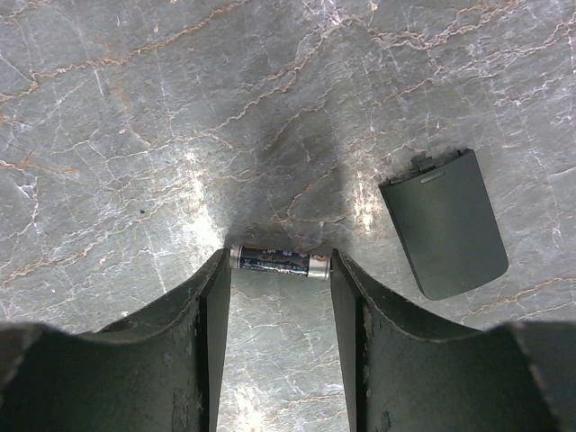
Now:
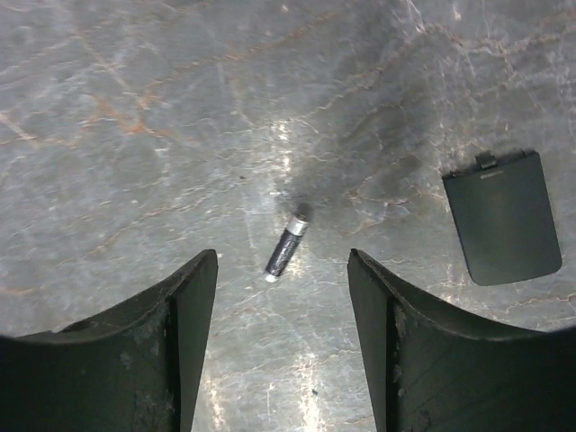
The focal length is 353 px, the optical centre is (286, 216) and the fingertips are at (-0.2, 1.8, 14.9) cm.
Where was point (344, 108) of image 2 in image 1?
[260, 116]
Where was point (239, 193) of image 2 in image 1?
[142, 231]
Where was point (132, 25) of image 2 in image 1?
out of view
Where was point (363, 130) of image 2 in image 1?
[285, 140]
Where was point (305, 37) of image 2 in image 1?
[203, 33]
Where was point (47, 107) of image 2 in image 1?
out of view
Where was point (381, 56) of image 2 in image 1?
[296, 53]
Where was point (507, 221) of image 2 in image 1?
[451, 226]
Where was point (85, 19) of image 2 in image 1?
out of view
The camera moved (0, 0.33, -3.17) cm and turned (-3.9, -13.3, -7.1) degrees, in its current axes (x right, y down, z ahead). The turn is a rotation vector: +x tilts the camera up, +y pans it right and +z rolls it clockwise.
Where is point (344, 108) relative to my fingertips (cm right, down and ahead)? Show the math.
Same point in image 1: (260, 116)
Lens distortion: small
With the camera's turn undone = (260, 116) rotated by (3.9, 13.3, 7.1) degrees = (357, 90)
Shift in y = 90 - 108 = -18 px
Pixels from centre = 90 - 216 = -126 px
Depth = (focal length * move down - pixels from centre * move ahead) / shift = (353 * 0.33 - (-126) * (-3.17)) / (-18) = (116.49 - 399.42) / (-18) = -282.93 / (-18) = 15.7 cm
Right of the camera = (x - centre x) * depth / focal length = (344 - 286) * 15.7 / 353 = 2.6 cm
Down from the camera = (y - centre y) * depth / focal length = (108 - 216) * 15.7 / 353 = -4.8 cm
From the fingertips = (right, down, depth) - fingertips = (2.6, -4.8, 15.7) - (-0.2, 1.8, 14.9) = (2.8, -6.6, 0.8) cm
Is that point where the fingertips would close? no
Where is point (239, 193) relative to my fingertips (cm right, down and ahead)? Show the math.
Same point in image 1: (142, 231)
Lens distortion: small
With the camera's turn undone = (142, 231) rotated by (3.9, 13.3, 7.1) degrees = (231, 195)
Shift in x = 231 - 239 = -8 px, too small to triangulate
Depth by eye ~ 19.4 cm
Right of the camera = (x - centre x) * depth / focal length = (239 - 286) * 19.4 / 353 = -2.6 cm
Down from the camera = (y - centre y) * depth / focal length = (193 - 216) * 19.4 / 353 = -1.3 cm
From the fingertips = (right, down, depth) - fingertips = (-2.6, -1.3, 19.4) - (-0.2, 1.8, 14.9) = (-2.4, -3.1, 4.5) cm
Is that point where the fingertips would close? no
